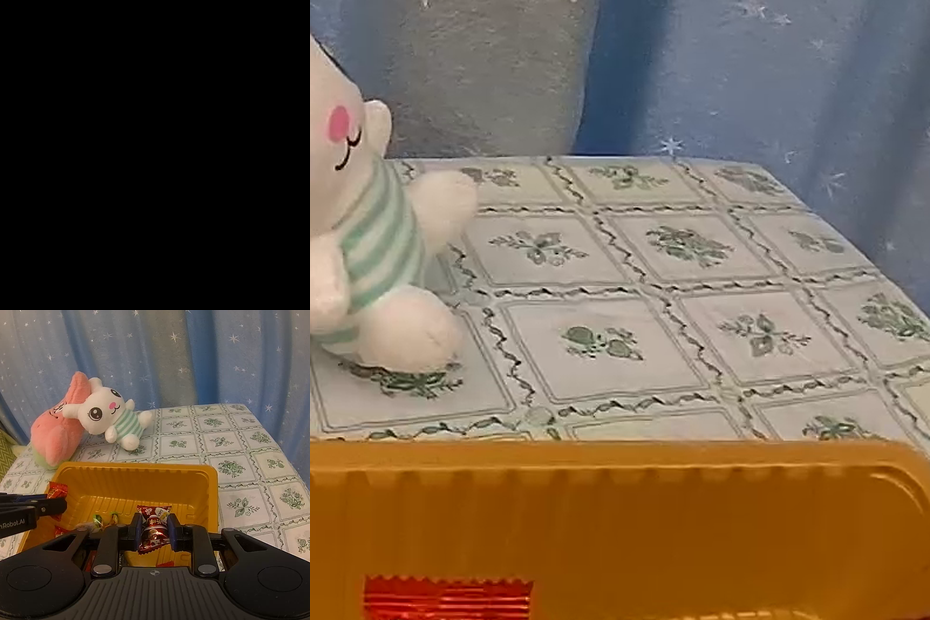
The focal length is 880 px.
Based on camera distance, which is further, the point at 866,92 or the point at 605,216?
the point at 866,92

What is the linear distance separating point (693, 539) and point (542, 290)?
200 mm

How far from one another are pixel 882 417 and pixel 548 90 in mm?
292

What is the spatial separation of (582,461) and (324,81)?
17.9 centimetres

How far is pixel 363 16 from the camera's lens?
0.57 metres

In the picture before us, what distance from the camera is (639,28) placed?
0.64 metres

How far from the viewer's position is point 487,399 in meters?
0.37

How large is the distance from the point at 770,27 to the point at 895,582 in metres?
0.47

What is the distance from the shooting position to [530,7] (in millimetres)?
525

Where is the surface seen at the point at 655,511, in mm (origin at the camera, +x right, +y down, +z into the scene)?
(12, 63, 271)

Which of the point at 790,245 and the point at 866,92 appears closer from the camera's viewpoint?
the point at 790,245

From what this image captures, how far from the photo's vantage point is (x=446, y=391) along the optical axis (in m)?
0.37

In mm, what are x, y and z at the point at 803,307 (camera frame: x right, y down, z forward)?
(107, -4, 504)

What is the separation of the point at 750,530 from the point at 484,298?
19.9 centimetres

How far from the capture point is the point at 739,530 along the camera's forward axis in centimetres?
28.6

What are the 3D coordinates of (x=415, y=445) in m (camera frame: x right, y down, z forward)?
(-0.059, 0.039, 0.245)

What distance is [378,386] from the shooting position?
36.3cm

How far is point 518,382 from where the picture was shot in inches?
15.19

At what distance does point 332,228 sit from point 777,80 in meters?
0.45

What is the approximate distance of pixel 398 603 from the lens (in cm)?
14.8
